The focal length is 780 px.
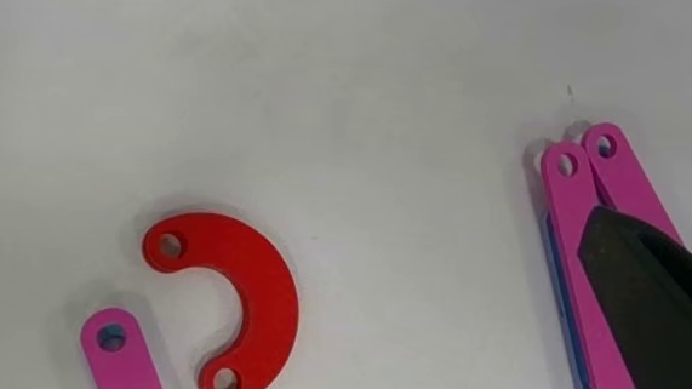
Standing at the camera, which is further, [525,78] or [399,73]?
[525,78]

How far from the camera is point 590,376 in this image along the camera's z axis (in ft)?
1.014

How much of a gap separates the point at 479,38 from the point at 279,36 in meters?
0.082

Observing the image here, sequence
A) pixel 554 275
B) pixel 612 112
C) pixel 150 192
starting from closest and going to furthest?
pixel 150 192, pixel 554 275, pixel 612 112

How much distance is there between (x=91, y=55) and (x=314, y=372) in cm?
13.6

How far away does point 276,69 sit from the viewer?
0.956 ft

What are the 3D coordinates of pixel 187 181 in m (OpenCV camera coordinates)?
(-0.056, -0.005, 0.271)

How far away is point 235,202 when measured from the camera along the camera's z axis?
277mm

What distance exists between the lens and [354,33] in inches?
12.02

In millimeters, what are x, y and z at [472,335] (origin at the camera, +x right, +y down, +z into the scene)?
(47, 54, 303)

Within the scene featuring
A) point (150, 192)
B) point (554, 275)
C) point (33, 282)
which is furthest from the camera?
point (554, 275)

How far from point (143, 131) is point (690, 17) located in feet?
0.791

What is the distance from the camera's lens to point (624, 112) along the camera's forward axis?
1.133 ft

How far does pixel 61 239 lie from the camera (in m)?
0.252

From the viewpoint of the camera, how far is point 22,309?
0.243 meters

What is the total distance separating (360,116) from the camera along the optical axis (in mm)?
301

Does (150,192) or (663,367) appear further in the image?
(150,192)

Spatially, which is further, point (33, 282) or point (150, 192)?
point (150, 192)

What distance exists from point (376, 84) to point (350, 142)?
0.083 feet

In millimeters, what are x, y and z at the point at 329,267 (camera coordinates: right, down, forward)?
(-7, 27, 286)

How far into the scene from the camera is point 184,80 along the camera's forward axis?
10.92 inches

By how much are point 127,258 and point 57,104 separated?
5.8cm

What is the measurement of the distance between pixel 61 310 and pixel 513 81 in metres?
0.196
